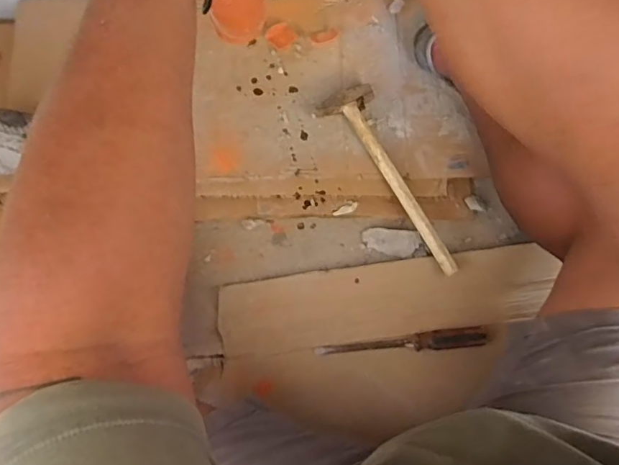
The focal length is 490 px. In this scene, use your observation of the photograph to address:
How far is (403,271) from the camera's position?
697mm

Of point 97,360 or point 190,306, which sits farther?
point 190,306

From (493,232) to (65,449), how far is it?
0.654 m

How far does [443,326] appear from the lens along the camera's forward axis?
2.231 ft

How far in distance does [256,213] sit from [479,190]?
0.342 meters

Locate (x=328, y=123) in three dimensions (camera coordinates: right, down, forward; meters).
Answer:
(0.031, -0.166, 0.751)

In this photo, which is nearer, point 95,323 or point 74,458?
point 74,458

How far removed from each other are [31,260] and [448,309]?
0.567 m

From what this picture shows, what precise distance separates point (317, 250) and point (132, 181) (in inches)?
20.26

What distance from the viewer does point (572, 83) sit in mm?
220

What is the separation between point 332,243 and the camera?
2.447 feet

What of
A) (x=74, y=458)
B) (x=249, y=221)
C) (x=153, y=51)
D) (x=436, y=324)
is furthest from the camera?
(x=249, y=221)

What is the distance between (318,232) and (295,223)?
3.8cm

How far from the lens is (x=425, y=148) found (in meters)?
0.740

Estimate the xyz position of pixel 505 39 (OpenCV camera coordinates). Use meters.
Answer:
(0.095, -0.093, 0.233)

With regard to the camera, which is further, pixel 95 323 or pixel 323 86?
pixel 323 86

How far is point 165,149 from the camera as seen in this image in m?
0.263

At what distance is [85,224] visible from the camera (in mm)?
226

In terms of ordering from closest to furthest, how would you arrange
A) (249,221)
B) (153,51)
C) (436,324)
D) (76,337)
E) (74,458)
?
(74,458) → (76,337) → (153,51) → (436,324) → (249,221)

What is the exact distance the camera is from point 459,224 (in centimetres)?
72.4

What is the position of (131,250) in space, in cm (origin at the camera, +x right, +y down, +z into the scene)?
(-8.6, 0.9, 24.1)

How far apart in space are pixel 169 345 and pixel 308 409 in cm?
45.7

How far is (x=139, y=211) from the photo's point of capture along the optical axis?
0.245 metres
